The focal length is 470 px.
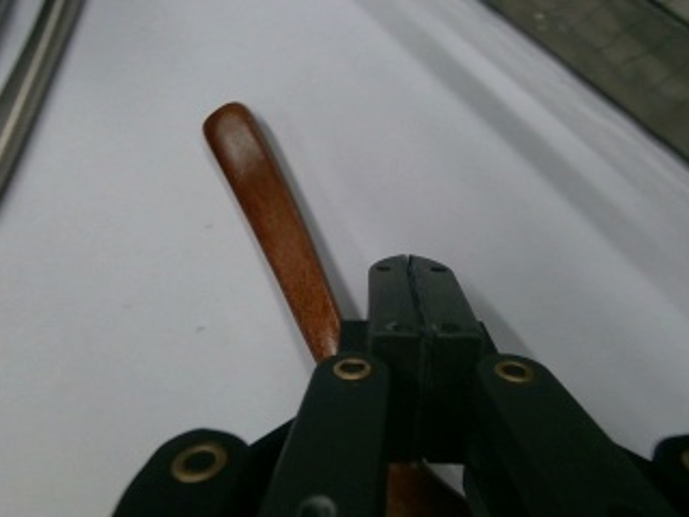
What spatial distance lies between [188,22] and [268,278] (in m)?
0.106

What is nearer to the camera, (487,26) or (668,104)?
(668,104)

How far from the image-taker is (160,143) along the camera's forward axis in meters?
0.147

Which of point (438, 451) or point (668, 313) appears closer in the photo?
point (438, 451)

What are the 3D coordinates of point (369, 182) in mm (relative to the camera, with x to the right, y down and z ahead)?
(7, -21, 131)

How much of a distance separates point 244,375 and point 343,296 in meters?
0.031

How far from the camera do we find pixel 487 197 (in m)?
0.124

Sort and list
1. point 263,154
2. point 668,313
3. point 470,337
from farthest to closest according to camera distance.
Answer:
point 263,154 → point 668,313 → point 470,337

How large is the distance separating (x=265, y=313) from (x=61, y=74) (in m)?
0.120

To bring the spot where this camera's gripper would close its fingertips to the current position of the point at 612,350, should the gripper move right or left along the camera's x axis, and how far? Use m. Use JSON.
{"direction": "right", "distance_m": 0.049}

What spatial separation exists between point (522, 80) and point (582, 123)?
0.022 metres

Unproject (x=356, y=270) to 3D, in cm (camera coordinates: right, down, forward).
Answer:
(0.3, 0.3, 12.1)

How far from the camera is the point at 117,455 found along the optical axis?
11.1 centimetres

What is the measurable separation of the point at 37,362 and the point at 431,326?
0.107 meters

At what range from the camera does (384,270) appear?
0.306 feet

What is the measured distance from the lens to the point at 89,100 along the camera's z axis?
0.522 ft

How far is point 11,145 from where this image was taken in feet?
0.492

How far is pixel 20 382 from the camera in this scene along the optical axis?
12.2 centimetres

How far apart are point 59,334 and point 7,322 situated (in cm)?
1.7

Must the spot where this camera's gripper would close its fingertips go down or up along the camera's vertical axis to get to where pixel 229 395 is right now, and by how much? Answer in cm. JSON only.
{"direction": "down", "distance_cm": 2.6}

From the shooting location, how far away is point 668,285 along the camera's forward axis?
10.8cm

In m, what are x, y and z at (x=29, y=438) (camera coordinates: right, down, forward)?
(-0.077, 0.044, 0.116)

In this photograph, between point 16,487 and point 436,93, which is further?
point 436,93

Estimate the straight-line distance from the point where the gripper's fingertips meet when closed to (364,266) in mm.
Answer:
13

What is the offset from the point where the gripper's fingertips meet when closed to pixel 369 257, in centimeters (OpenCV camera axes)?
(-0.6, -0.7, 1.0)

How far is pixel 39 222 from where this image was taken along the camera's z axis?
0.464 ft

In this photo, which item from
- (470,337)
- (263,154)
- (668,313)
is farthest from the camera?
(263,154)
